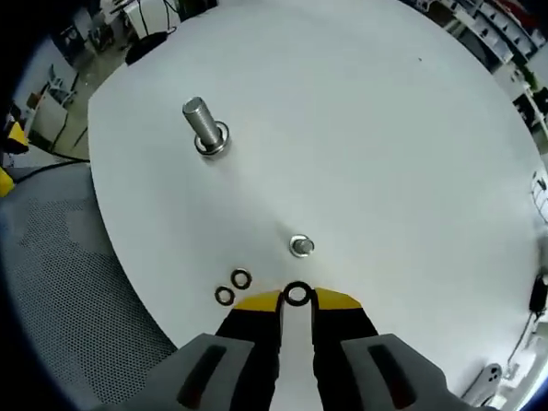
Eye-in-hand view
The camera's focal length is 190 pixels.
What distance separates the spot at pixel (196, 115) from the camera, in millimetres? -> 132 mm
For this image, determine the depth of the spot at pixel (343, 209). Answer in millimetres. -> 174 mm
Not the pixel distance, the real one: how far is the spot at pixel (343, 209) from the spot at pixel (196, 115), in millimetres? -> 152 mm
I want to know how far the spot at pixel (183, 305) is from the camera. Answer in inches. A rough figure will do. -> 6 in
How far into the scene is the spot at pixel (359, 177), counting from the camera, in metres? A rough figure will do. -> 0.18 m
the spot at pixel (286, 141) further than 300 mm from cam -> no
